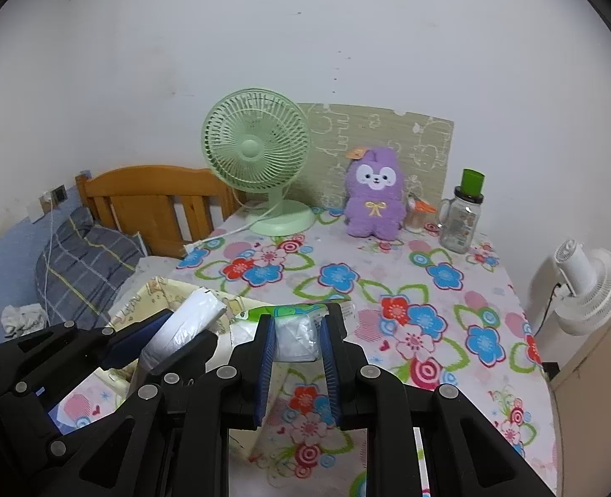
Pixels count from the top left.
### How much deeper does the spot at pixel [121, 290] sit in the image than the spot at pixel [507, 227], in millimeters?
The spot at pixel [121, 290] sits 108 mm further back.

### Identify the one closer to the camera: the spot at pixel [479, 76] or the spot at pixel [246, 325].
The nearer one is the spot at pixel [246, 325].

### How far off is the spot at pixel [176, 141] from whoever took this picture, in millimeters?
Estimated at 707 mm.

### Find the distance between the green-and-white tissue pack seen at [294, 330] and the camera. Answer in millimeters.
115 mm.

